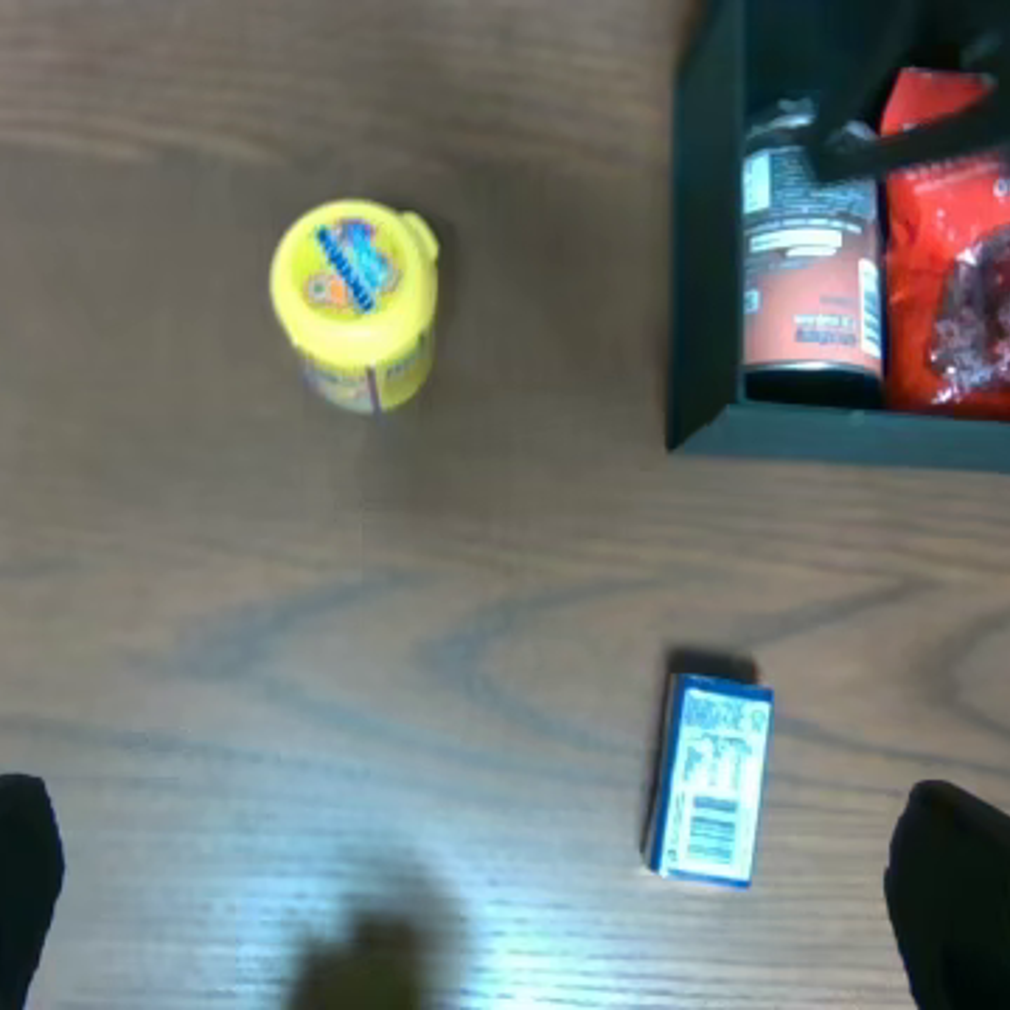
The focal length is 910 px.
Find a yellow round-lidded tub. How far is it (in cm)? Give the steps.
Location: (357, 251)
Opposite edges: (276, 307), (433, 307)
Apparent size = 433 - 276 = 157 px
Physical size: about 5.2 cm
Depth = focal length * physical size / apparent size = 910 * 5.2 / 157 = 30.1 cm
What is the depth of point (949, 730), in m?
0.38
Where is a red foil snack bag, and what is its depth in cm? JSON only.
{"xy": [1000, 360], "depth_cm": 36.0}
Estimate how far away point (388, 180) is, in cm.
40.7
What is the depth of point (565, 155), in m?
0.41
